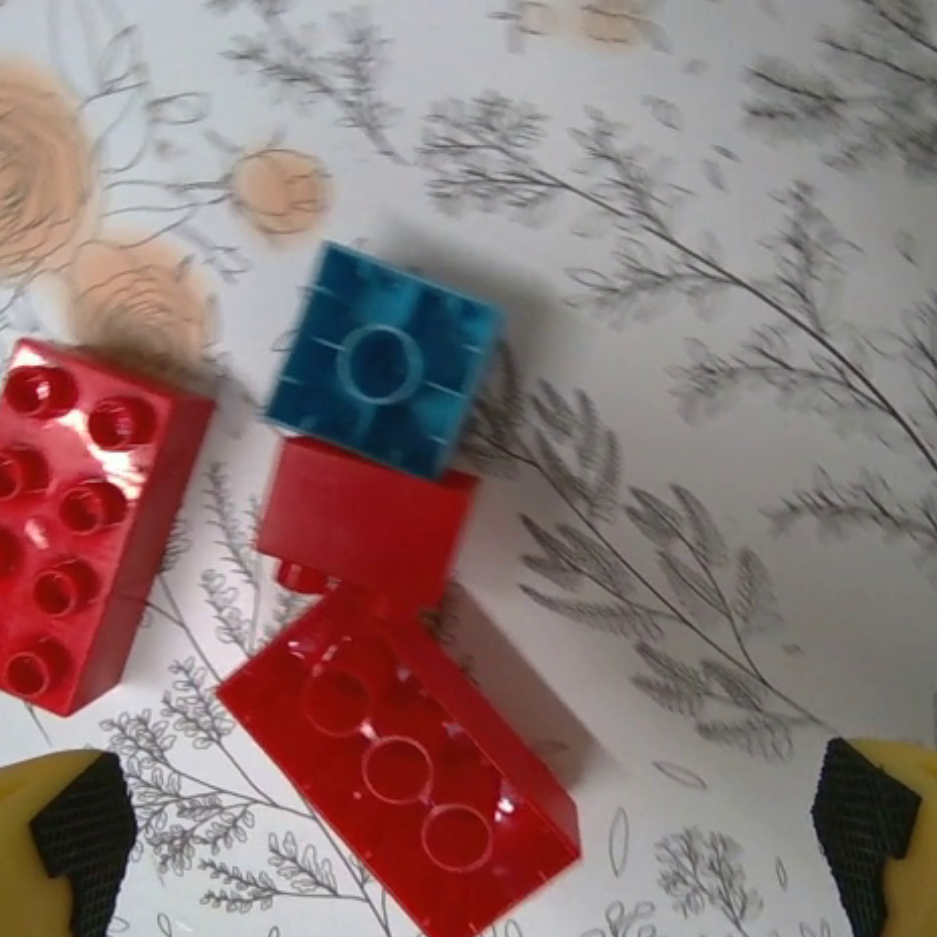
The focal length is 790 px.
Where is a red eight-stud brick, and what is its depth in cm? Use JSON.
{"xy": [63, 524], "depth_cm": 13.8}
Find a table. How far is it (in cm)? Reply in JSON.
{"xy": [782, 404], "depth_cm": 14.8}
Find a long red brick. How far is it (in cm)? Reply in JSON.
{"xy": [398, 796], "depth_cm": 13.8}
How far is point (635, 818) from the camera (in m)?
0.157
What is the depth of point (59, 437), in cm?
14.0
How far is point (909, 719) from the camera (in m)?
0.151
